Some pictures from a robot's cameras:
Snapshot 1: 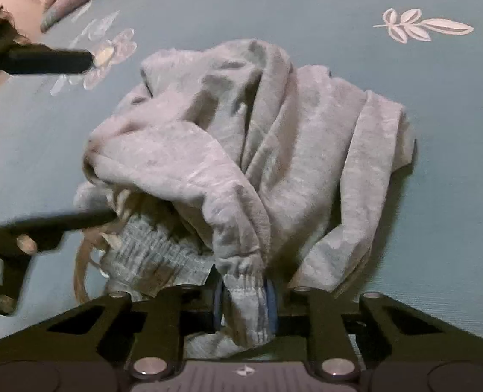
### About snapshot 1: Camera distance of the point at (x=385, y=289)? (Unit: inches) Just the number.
6.5

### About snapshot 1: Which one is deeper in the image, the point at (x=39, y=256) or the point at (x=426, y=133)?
point at (x=39, y=256)

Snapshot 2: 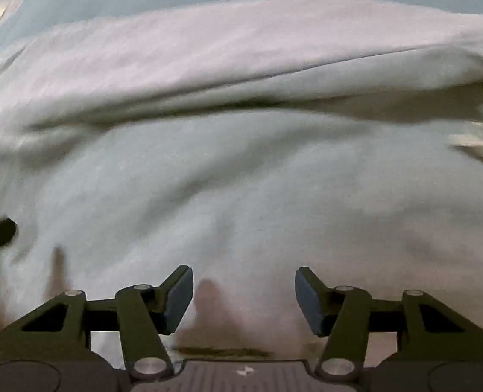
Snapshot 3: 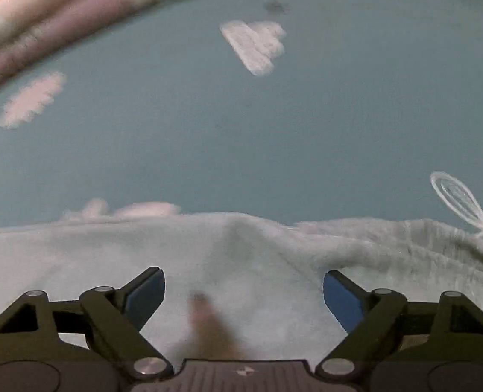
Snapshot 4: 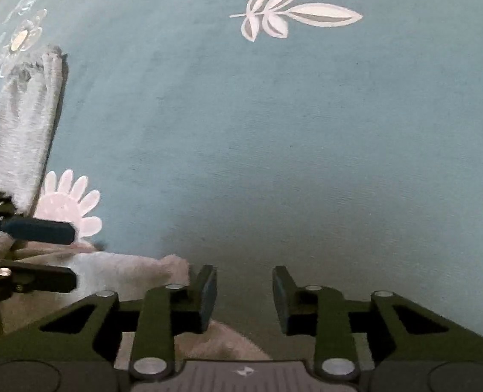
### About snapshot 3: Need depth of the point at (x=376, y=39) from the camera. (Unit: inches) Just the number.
11.6

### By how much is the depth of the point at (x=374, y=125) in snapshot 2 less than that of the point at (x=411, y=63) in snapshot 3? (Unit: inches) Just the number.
3.9

